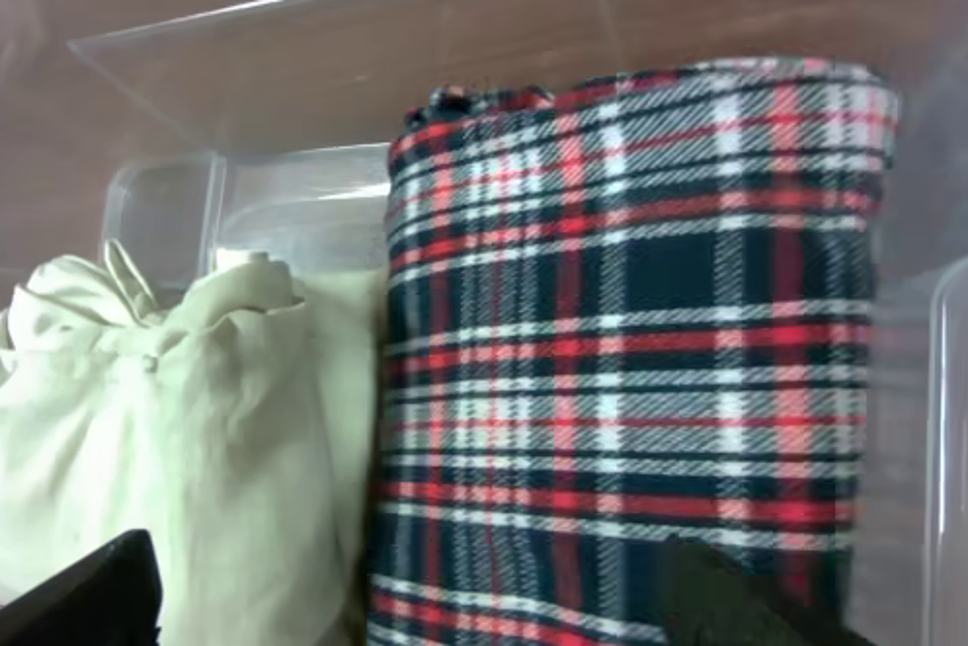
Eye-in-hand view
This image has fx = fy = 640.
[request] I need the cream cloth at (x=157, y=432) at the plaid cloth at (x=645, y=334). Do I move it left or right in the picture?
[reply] Right
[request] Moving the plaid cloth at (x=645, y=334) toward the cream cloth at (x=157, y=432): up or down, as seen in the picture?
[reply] Down
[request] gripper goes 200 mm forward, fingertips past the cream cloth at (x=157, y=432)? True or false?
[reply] True
